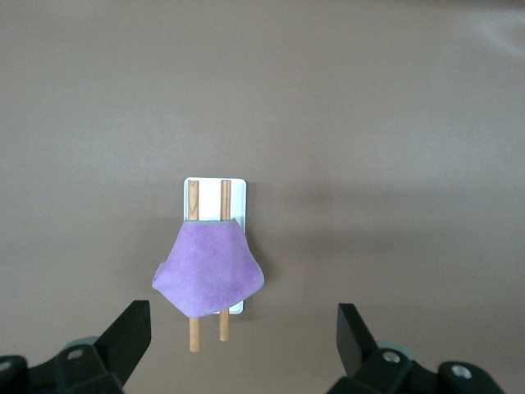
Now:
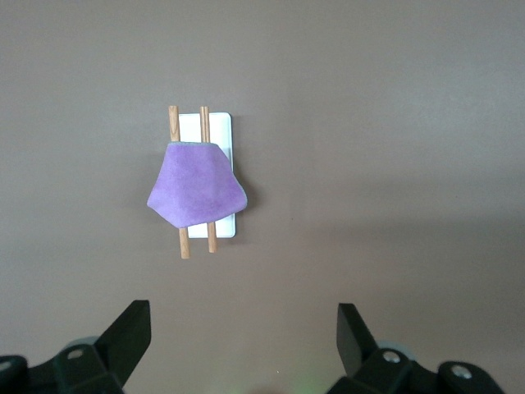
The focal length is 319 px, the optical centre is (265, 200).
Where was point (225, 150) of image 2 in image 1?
[239, 220]
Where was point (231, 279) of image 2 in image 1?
[235, 358]
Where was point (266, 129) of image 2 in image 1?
[283, 198]
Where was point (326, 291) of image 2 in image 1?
[338, 373]
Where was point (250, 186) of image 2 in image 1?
[263, 258]
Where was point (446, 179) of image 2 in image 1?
[465, 258]
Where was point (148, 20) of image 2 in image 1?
[162, 74]
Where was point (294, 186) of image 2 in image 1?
[310, 260]
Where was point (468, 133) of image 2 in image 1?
[488, 213]
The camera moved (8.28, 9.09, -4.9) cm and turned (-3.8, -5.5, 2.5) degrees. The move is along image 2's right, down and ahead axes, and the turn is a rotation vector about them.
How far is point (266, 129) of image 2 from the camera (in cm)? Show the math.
Same point in image 1: (283, 198)
Lens distortion: small
With the camera's turn undone = (283, 198) rotated by (3.8, 5.5, -2.5) degrees = (314, 175)
Disparity in x = 314 - 266 = 48 px
Pixels from centre = 314 - 265 = 49 px
Depth = (focal length · move right - pixels from centre · move ahead) / disparity = (319 · 8.28 - 49 · (-4.9)) / 48 = (2641.32 - (-240.1)) / 48 = 2881.42 / 48 = 60.0 cm
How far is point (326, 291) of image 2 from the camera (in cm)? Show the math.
Same point in image 1: (338, 373)
Lens distortion: small
With the camera's turn undone = (338, 373) rotated by (3.8, 5.5, -2.5) degrees = (375, 347)
Disparity in y = 347 - 291 = 56 px
Pixels from centre = 347 - 200 = 147 px
Depth = (focal length · move down - pixels from centre · move ahead) / disparity = (319 · 9.09 - 147 · (-4.9)) / 56 = (2899.71 - (-720.3)) / 56 = 3620.01 / 56 = 64.6 cm
